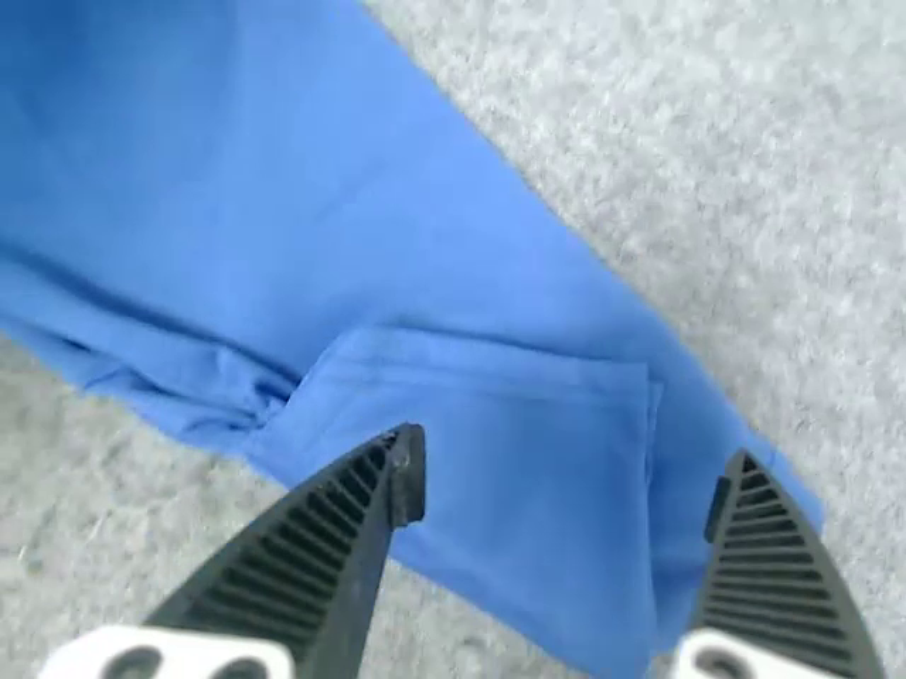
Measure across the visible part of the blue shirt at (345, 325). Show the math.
True size ≈ 13.1 cm
Opposite edges: (215, 450), (510, 169)
Size in the image = √((510 − 215)² + (450 − 169)²) = 407 px
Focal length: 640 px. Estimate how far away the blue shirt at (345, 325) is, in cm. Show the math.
Distance = focal length × true size ÷ size in the image = 640 × 13.1 ÷ 407 = 20.6 cm
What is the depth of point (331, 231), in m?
0.204
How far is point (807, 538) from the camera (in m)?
0.094
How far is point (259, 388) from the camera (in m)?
0.186
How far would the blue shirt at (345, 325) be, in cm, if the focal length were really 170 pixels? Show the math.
Distance = focal length × true size ÷ size in the image = 170 × 13.1 ÷ 407 = 5.5 cm
